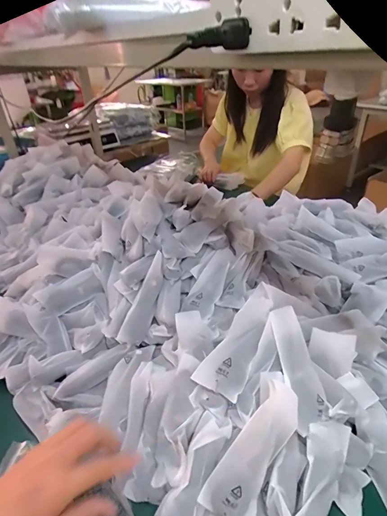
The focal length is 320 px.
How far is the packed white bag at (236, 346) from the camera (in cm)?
44.4
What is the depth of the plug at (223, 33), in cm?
22.5
